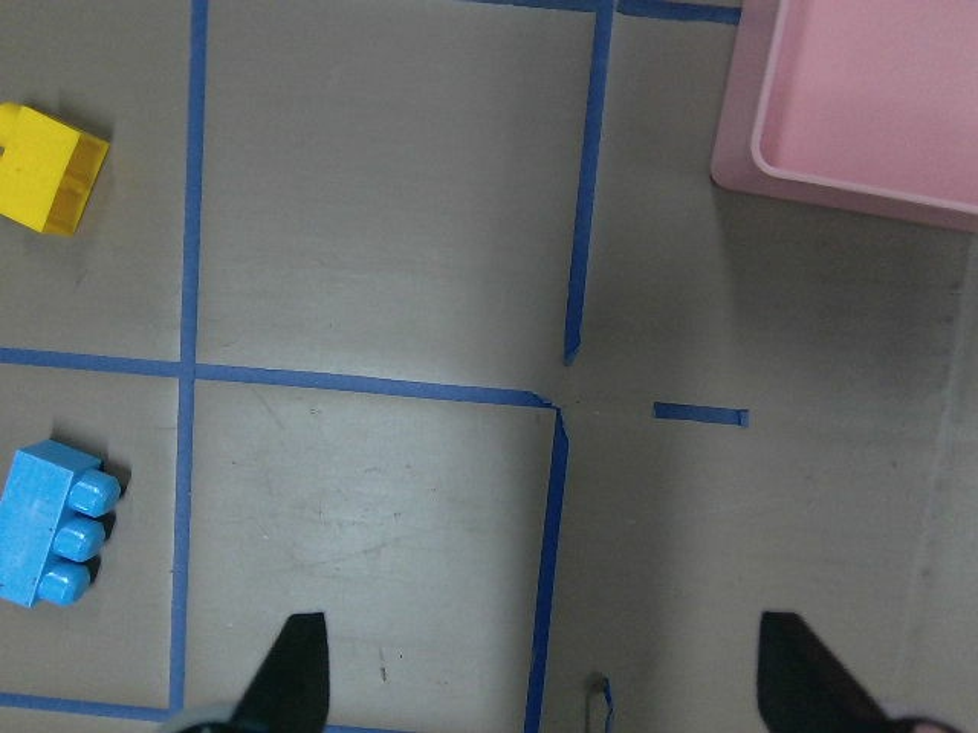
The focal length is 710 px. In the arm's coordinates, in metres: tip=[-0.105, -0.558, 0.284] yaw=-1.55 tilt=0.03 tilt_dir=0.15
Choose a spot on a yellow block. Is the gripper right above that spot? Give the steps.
Yellow block: at (49, 159)
Going straight down, the gripper lands at: (518, 422)
Gap right in the picture ≈ -0.268 m
Gap up in the picture ≈ 0.165 m
Picture right, in the arm's axes = (cos(yaw), sin(yaw)) = (cos(-1.55), sin(-1.55)) = (0.021, -1.000)
Picture up, in the arm's axes = (-sin(yaw), cos(yaw)) = (1.000, 0.021)
Move = gap right · picture right + gap up · picture up = -0.268 · (0.021, -1.000) + 0.165 · (1.000, 0.021) = (0.159, 0.271) m
Goal = tip + move = (-0.105, -0.558) + (0.159, 0.271) = (0.054, -0.287) m
Distance to move = √(0.159² + 0.271²) = 0.314 m
Lined up (within 0.02 m)? 0.314 ≥ 0.02, so no
